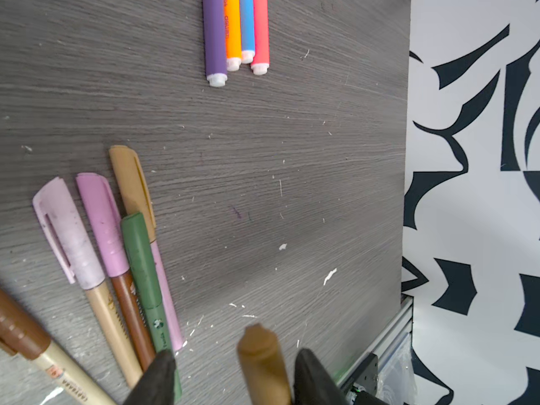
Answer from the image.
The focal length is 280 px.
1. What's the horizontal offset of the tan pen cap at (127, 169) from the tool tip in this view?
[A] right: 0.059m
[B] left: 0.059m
[B] left: 0.059m
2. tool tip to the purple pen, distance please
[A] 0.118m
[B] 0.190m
[B] 0.190m
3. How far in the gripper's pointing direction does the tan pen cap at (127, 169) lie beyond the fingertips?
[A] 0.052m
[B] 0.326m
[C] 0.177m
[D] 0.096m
[D] 0.096m
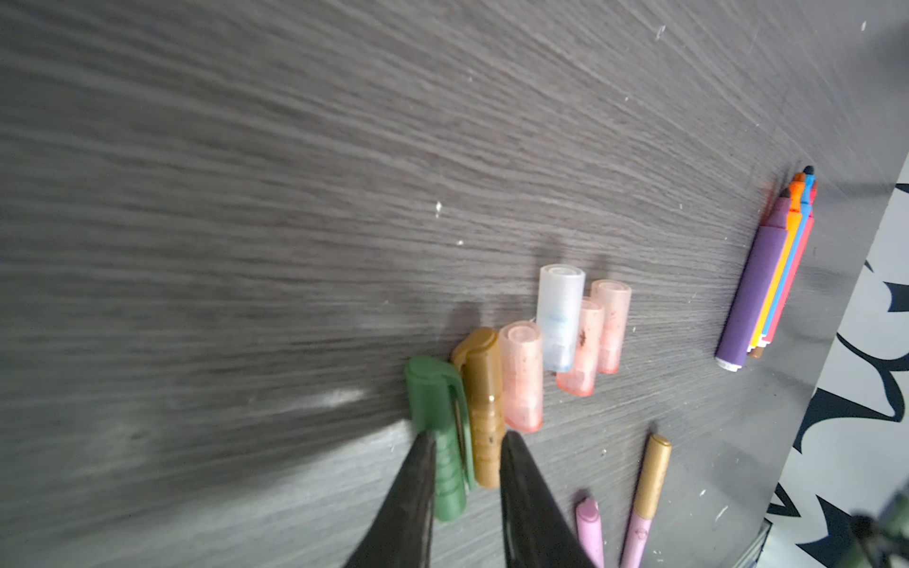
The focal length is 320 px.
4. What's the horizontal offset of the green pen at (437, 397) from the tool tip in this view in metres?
left: 0.008m
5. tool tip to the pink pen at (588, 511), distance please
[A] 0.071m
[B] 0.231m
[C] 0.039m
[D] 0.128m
[D] 0.128m
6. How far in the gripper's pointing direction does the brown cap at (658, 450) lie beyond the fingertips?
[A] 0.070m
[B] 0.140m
[A] 0.070m
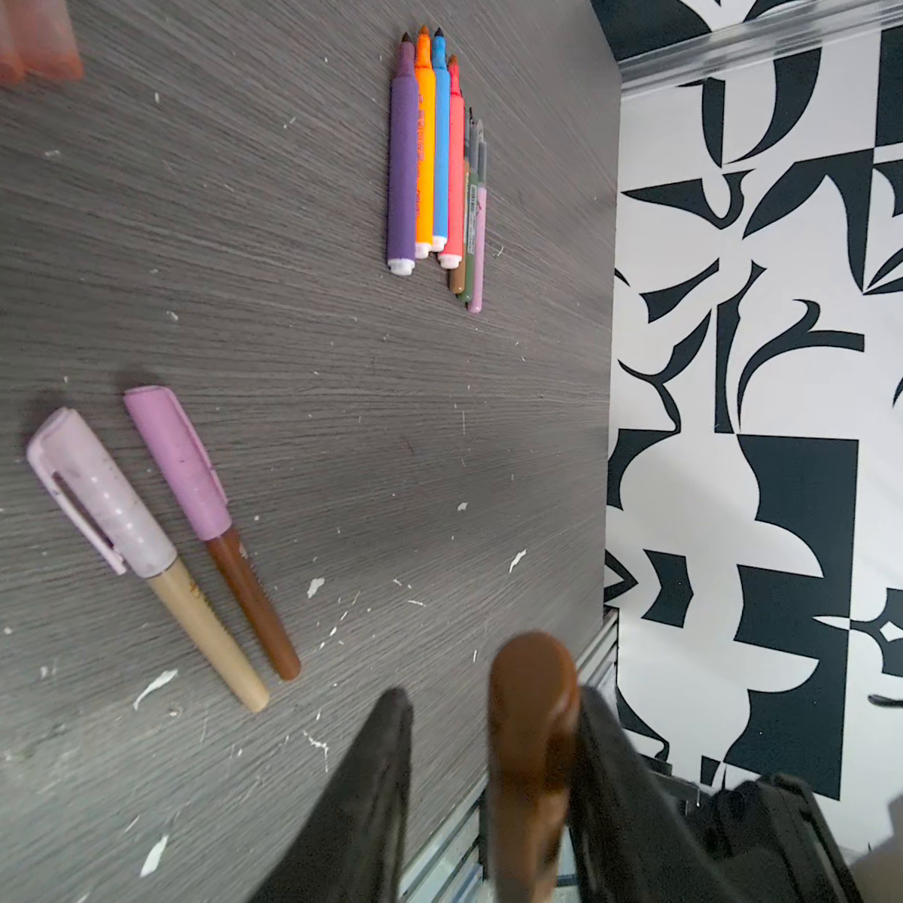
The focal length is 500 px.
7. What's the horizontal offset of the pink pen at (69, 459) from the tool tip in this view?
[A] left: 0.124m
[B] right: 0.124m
[A] left: 0.124m
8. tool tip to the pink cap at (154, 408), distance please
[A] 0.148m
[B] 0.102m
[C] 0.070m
[A] 0.148m
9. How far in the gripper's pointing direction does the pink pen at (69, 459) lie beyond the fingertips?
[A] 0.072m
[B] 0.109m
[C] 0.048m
[A] 0.072m
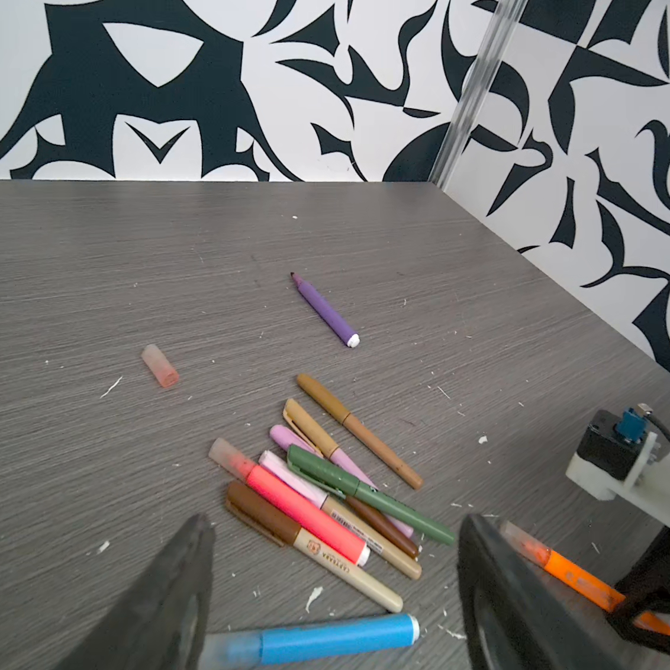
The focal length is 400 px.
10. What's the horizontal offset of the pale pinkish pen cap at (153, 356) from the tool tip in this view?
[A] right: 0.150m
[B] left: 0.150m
[B] left: 0.150m
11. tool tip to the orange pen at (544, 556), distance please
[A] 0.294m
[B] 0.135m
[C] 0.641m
[A] 0.294m
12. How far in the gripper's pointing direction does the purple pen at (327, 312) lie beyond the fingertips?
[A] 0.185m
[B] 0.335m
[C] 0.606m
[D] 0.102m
[B] 0.335m
